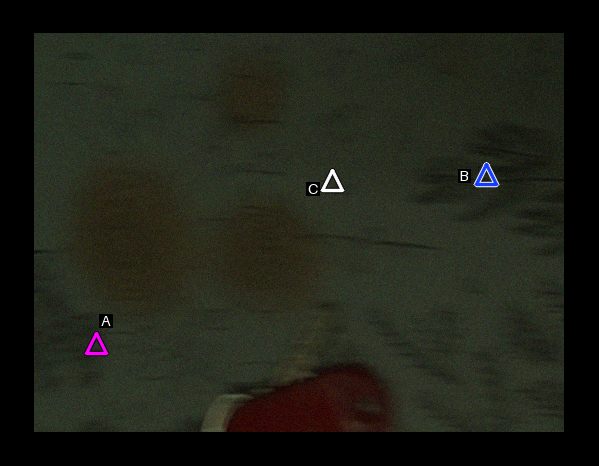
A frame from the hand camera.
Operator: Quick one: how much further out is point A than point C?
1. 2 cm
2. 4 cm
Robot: 2
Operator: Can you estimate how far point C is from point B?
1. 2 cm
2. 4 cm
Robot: 2
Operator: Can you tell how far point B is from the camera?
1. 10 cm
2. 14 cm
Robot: 2
